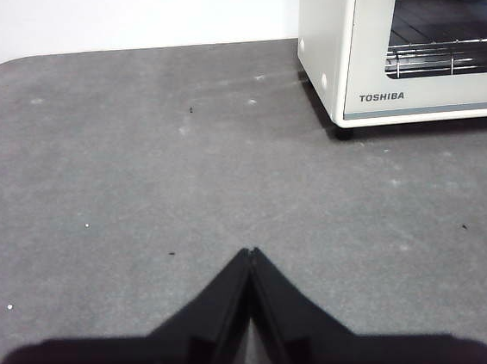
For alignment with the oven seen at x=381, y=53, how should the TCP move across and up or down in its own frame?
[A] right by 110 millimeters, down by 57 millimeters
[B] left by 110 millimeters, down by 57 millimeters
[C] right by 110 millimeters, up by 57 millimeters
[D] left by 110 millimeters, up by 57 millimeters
[C] right by 110 millimeters, up by 57 millimeters
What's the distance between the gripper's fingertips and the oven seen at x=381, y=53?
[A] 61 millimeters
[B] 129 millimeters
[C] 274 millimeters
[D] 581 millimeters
[C] 274 millimeters
